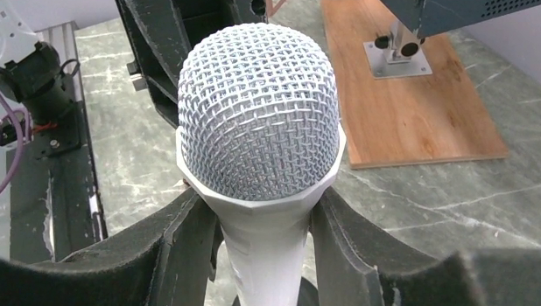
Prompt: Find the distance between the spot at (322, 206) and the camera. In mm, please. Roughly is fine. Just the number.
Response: 112

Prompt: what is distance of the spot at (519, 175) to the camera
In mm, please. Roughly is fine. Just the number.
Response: 514

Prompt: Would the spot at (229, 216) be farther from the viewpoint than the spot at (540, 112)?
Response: no

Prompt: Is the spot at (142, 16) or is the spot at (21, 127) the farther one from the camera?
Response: spot at (21, 127)

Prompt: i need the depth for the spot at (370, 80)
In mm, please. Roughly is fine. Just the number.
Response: 633

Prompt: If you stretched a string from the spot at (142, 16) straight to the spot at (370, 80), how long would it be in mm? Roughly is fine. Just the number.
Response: 522

